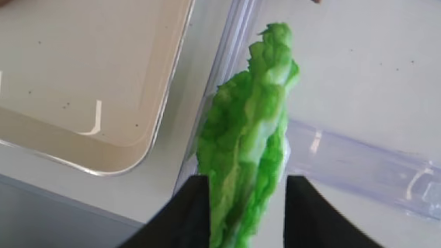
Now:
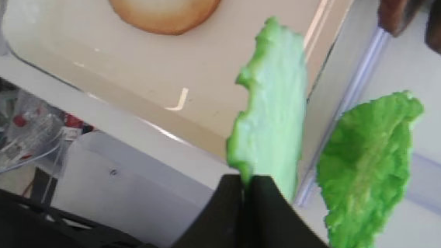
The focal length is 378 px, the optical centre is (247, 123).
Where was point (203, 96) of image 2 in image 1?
[46, 85]
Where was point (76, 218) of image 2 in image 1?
out of view
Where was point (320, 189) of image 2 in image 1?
hidden
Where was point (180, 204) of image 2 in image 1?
[77, 215]
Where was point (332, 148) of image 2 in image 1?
[210, 129]
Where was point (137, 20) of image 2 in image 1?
out of view
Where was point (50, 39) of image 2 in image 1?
out of view
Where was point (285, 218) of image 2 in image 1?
on the gripper
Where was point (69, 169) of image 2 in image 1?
out of view
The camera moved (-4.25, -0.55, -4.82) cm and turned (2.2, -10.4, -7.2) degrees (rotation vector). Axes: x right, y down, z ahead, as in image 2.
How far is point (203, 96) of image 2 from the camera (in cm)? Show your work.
Same point in image 1: (46, 85)
Lens distortion: small
Without the rotation = (46, 85) rotated by (-2.2, 10.4, 7.2) degrees = (132, 83)
Disparity in x = 132 - 203 = -71 px
Pixels from centre = 132 - 247 = -115 px
Depth = (focal length · move right - pixels from centre · move ahead) / disparity = (378 · (-4.25) - (-115) · (-4.82)) / (-71) = (-1606.5 - 554.3) / (-71) = -2160.8 / (-71) = 30.4 cm
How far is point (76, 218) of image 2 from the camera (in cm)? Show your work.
Same point in image 1: out of view, so can't triangulate
Estimated depth ≈ 54.9 cm
